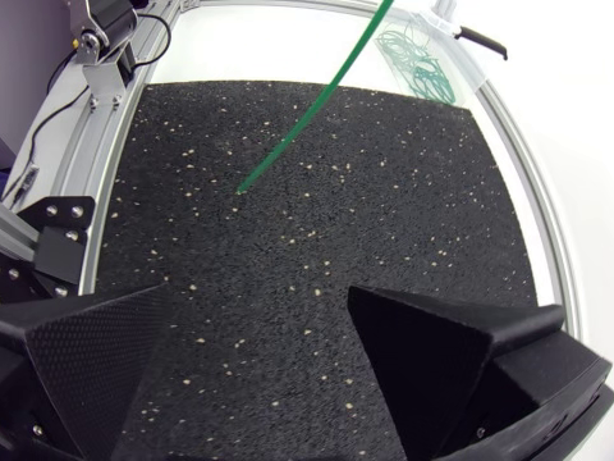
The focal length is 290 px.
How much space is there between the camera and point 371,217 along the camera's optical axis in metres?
0.334

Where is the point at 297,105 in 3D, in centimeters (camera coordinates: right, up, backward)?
(-1.0, 17.7, -38.7)

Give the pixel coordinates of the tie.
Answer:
[316,105]

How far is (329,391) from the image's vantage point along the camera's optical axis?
25.1cm

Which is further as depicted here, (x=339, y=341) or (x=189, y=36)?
(x=189, y=36)

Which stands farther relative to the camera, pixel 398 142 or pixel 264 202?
pixel 398 142

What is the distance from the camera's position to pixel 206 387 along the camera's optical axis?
232 millimetres

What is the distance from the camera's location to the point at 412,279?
312 millimetres

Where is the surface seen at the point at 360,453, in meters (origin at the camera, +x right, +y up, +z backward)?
(0.064, -0.226, -0.228)

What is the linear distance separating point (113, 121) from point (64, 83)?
0.244 meters

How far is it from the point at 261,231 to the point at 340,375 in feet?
0.559

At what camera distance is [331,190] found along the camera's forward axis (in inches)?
13.37

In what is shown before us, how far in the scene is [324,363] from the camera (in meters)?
0.262

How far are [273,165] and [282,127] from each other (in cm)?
6.5

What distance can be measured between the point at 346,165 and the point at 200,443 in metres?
0.352

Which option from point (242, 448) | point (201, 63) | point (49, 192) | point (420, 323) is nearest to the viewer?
point (420, 323)

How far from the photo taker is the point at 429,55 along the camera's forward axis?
0.370 m

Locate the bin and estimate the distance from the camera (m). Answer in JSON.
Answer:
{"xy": [416, 58], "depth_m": 0.392}

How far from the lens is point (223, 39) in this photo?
45.8cm
